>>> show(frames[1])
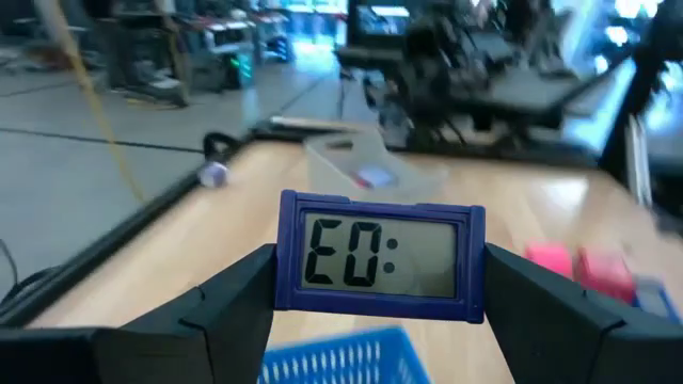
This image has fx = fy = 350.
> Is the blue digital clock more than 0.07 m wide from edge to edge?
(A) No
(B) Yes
(A)
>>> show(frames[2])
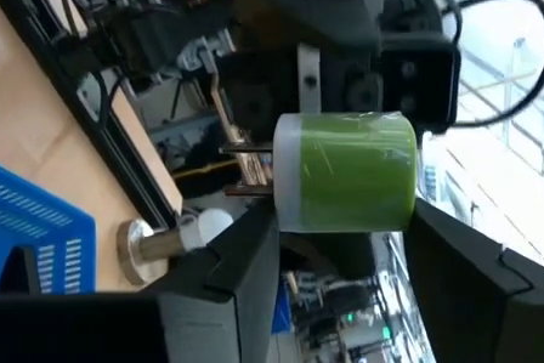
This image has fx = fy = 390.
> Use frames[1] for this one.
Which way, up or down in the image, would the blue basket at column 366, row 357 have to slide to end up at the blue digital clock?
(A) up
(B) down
(A)
